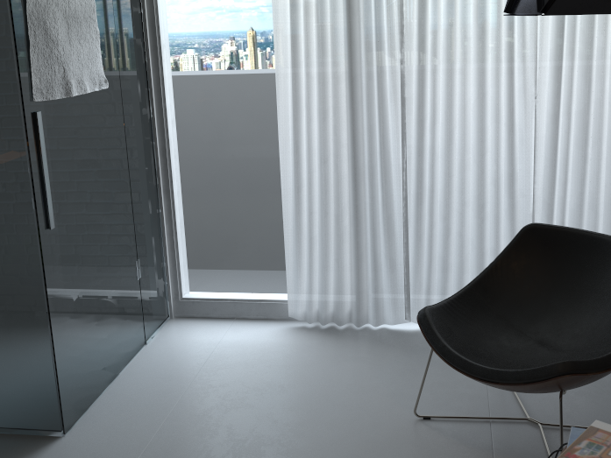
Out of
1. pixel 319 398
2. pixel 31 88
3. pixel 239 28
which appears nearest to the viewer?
pixel 31 88

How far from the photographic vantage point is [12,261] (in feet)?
9.66

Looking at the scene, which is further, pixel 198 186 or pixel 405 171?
pixel 198 186

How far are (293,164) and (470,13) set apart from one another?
1.11 metres

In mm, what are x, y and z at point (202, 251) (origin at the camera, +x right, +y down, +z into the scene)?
(-547, 120, 4170)

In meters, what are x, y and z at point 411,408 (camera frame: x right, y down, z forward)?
(0.43, 0.73, 3.18)

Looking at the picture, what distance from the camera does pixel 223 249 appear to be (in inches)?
163

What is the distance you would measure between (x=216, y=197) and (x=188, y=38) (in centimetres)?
82

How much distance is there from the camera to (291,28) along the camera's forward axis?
3.56m

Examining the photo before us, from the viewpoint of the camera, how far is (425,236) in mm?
3815

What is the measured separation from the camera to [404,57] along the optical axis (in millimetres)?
3558

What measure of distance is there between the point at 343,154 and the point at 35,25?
5.10 feet

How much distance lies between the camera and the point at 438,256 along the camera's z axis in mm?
3836

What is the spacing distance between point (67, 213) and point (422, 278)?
1737 mm

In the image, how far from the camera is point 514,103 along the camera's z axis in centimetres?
352

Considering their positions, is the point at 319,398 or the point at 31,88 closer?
the point at 31,88

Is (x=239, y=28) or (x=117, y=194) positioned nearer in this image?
(x=117, y=194)

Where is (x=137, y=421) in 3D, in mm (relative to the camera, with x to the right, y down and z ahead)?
(-678, 776, 3197)

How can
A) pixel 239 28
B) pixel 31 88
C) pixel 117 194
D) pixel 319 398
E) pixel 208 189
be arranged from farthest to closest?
pixel 208 189, pixel 239 28, pixel 117 194, pixel 319 398, pixel 31 88

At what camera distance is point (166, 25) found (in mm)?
3861

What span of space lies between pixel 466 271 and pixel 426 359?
509 mm

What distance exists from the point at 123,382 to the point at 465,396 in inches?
59.5

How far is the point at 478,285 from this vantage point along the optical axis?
3186 millimetres
